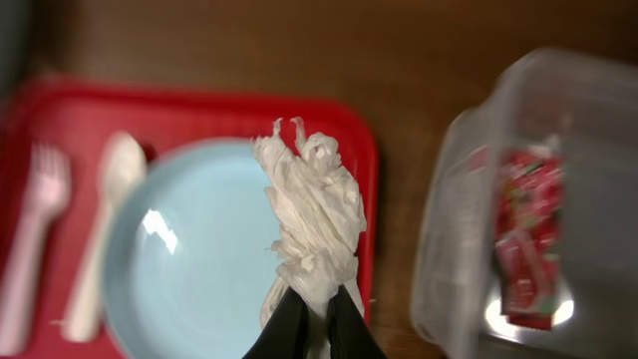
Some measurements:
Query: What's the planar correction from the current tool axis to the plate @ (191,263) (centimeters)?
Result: 9.6 left; 9.1 down
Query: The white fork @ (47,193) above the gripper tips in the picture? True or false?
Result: true
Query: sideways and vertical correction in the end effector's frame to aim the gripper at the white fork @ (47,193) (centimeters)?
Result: 20.8 left; 4.2 down
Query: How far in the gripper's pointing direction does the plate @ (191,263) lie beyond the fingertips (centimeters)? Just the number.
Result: 12.5
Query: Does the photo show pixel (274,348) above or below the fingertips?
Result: below
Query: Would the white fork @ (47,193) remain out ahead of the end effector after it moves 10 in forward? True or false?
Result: false
